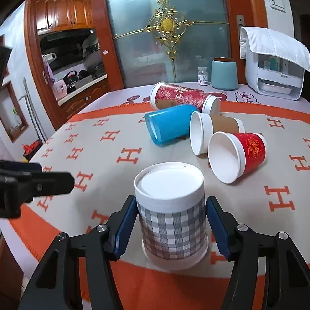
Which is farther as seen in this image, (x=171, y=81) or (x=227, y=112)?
(x=171, y=81)

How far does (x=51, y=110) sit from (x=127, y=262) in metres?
1.41

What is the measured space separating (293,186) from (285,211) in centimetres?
5.6

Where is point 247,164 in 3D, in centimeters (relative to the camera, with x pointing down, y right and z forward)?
(1.1, 11.7, 16.1)

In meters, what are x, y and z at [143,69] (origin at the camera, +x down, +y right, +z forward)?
(-0.486, -0.074, 0.731)

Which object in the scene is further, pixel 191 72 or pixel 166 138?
pixel 191 72

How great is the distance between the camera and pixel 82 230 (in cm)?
18.3

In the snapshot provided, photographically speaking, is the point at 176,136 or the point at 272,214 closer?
the point at 272,214

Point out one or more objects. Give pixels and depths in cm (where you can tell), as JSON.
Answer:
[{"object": "tabletop", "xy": [299, 217]}, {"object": "H-patterned cloth", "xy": [127, 154], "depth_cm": 29.8}]

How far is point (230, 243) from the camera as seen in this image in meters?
0.06

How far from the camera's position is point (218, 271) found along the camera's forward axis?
0.11 m

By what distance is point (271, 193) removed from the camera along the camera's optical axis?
161 mm

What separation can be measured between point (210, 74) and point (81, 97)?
1.48 metres

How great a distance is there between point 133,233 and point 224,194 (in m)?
0.14

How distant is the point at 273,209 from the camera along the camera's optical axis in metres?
0.14

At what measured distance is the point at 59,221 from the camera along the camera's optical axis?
201mm

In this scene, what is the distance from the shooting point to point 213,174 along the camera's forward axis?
0.21 metres

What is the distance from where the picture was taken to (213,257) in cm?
12.5
